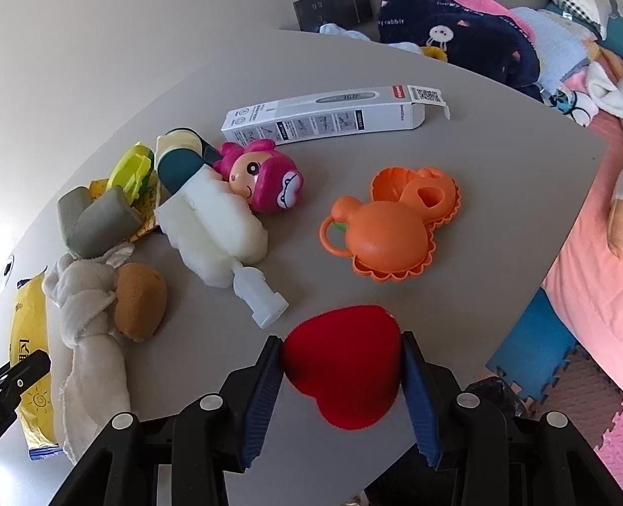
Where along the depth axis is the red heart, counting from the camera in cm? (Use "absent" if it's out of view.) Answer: ~10.1 cm
